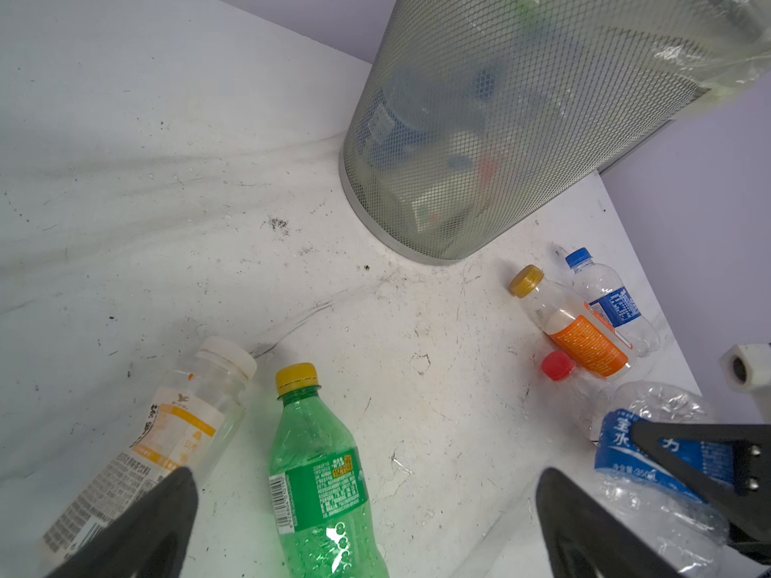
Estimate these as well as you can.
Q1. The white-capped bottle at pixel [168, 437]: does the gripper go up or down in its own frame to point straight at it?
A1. In the tool frame, pointing straight at the white-capped bottle at pixel [168, 437] requires the gripper to move down.

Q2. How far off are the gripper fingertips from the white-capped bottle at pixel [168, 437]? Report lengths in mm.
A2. 142 mm away.

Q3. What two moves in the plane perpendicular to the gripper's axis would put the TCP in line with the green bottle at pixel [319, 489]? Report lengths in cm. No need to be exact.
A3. To center the green bottle at pixel [319, 489] on the tool axis, the gripper moves 3 cm to the left and 10 cm down.

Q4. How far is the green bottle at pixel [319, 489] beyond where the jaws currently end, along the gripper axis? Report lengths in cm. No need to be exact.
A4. The green bottle at pixel [319, 489] is 7 cm ahead.

